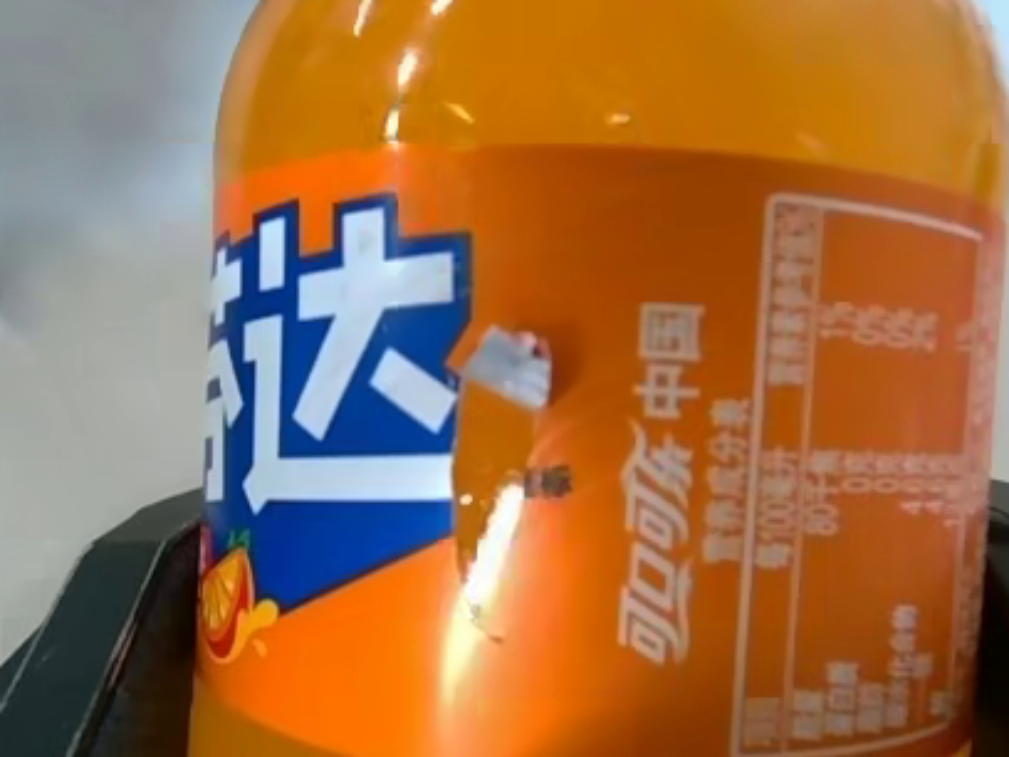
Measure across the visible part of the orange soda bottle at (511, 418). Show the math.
Actual span ~ 5.4 cm
Opposite edges: (208, 403), (991, 442)
Span in pixels = sqrt((991 - 208)**2 + (442 - 403)**2) = 784 px
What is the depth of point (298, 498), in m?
0.062
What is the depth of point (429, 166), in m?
0.059
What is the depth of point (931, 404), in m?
0.062
